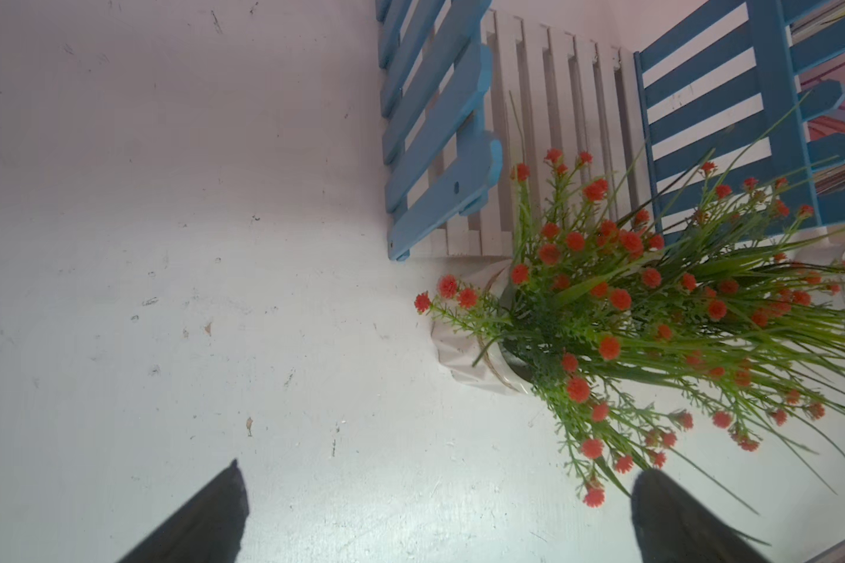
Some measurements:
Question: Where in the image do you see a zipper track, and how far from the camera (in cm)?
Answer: I can't answer that: there isn't a zipper track in the photo.

